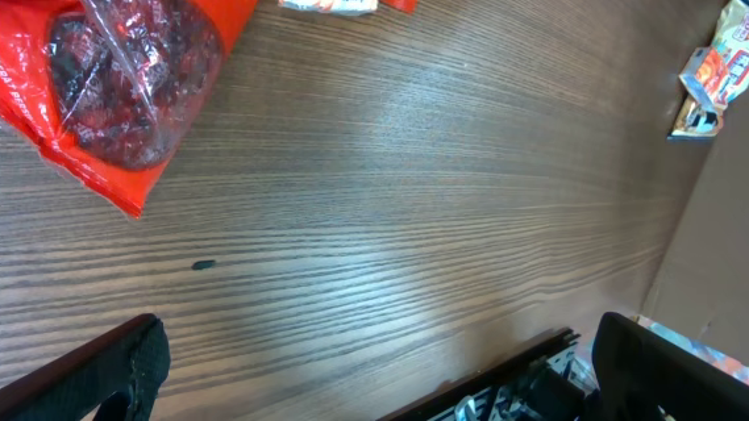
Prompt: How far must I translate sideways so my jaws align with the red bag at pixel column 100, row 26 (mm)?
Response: Close to 90 mm to the left.

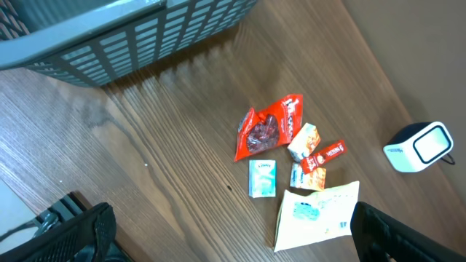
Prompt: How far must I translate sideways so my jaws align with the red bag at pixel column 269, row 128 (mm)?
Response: Close to 70 mm to the right.

